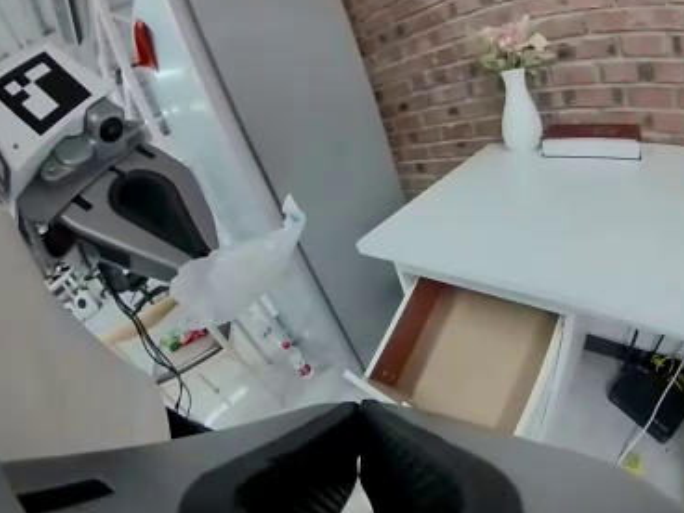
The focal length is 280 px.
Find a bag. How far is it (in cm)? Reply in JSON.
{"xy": [236, 270], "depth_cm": 16.7}
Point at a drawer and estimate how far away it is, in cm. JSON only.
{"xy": [474, 354], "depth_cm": 54.9}
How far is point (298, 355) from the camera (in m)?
1.34
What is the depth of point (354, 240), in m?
1.05
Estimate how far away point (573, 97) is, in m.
0.60
